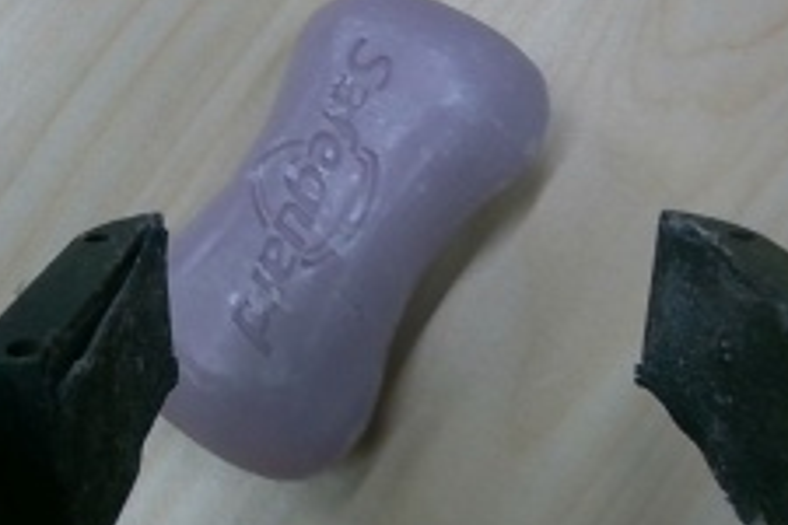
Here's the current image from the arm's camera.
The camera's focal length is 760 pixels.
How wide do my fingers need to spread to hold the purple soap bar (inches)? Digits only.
1.5
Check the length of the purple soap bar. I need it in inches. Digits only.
3.6
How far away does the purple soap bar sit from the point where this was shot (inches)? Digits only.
5.2
